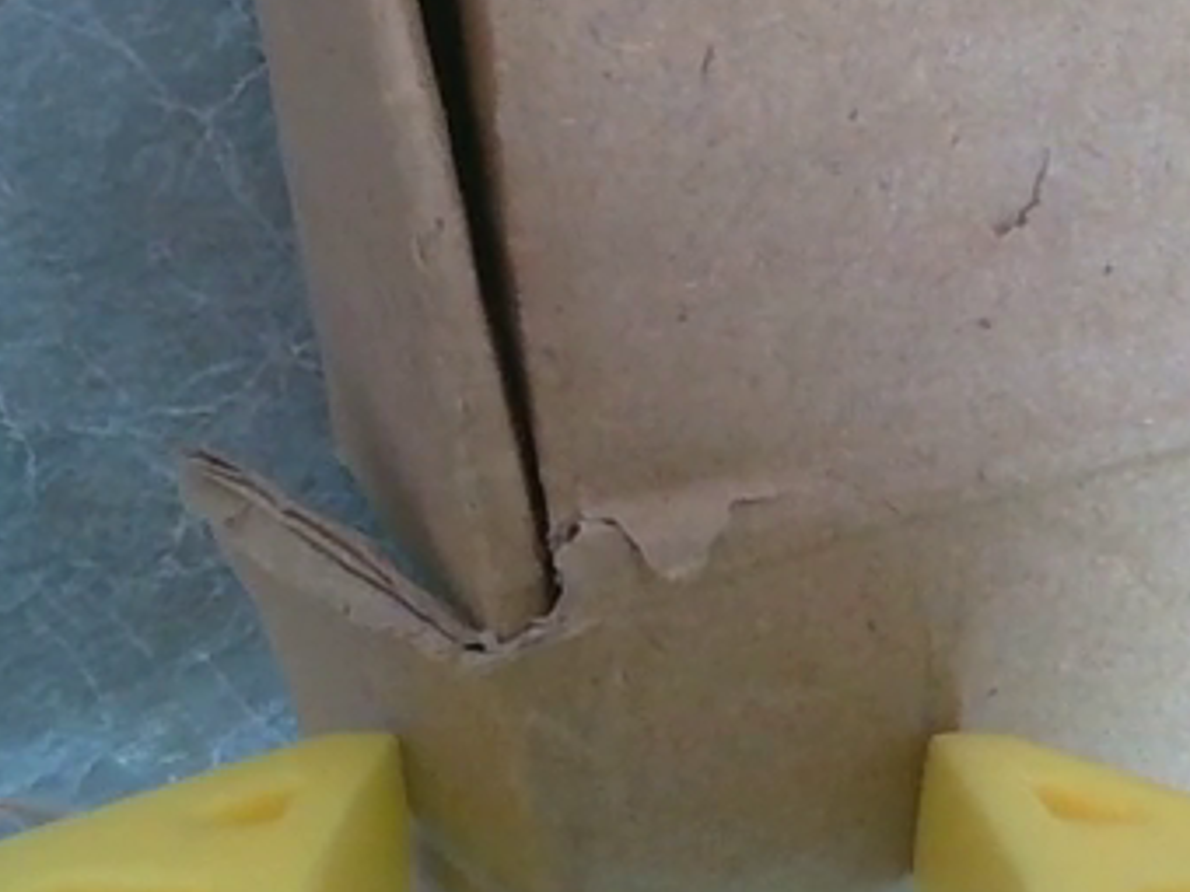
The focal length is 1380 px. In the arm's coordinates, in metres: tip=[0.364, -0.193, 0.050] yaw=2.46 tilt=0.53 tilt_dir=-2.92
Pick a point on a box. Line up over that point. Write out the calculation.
Box: pixel (1023, 26)
Going straight down, the gripper lands at: (662, 799)
Gap right in the image ≈ 0.019 m
Gap up in the image ≈ 0.050 m
Image right, in the arm's axes = (cos(yaw), sin(yaw)) = (cos(2.46), sin(2.46)) = (-0.777, 0.630)
Image up, in the arm's axes = (-sin(yaw), cos(yaw)) = (-0.630, -0.777)
Move = gap right * image right + gap up * image up = 0.019 * (-0.777, 0.630) + 0.050 * (-0.630, -0.777) = (-0.046, -0.027) m
Target = tip + move = (0.364, -0.193) + (-0.046, -0.027) = (0.318, -0.220) m
Distance to move = sqrt((-0.046)^2 + (-0.027)^2) = 0.053 m
Lined up already (within 0.02 m)? 0.053 >= 0.02, so no
